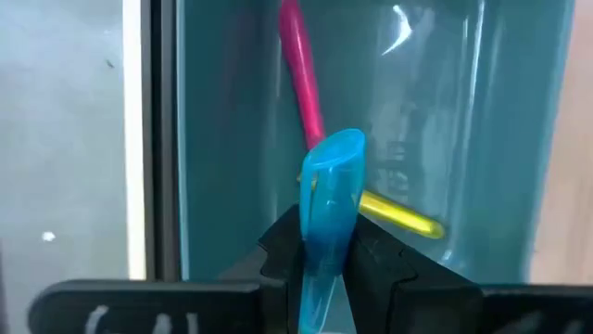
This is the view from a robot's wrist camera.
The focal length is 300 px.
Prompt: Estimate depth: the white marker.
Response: This image doesn't seem to have a white marker in it.

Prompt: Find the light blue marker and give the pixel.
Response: (327,223)

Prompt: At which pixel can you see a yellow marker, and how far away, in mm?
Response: (398,213), 171 millimetres

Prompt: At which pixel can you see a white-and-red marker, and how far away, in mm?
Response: I can't answer that: there isn't a white-and-red marker in the photo.

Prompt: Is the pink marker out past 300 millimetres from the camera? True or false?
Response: False

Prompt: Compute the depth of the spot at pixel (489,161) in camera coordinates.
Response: Around 161 millimetres

